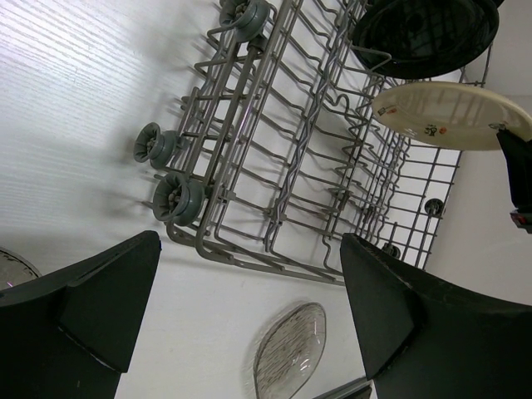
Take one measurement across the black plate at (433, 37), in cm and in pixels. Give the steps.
Physical span: about 15.1 cm
Edge pixels: (352, 39), (492, 39)
Apparent span = 492 - 352 = 140 px
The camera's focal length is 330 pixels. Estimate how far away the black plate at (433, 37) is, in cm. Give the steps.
Distance from the camera = focal length * physical span / apparent span = 330 * 15.1 / 140 = 35.6 cm
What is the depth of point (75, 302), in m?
0.085
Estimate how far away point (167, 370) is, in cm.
32.1
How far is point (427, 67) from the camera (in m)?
0.401
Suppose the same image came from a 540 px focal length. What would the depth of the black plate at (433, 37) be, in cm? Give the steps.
Distance from the camera = focal length * physical span / apparent span = 540 * 15.1 / 140 = 58.2 cm
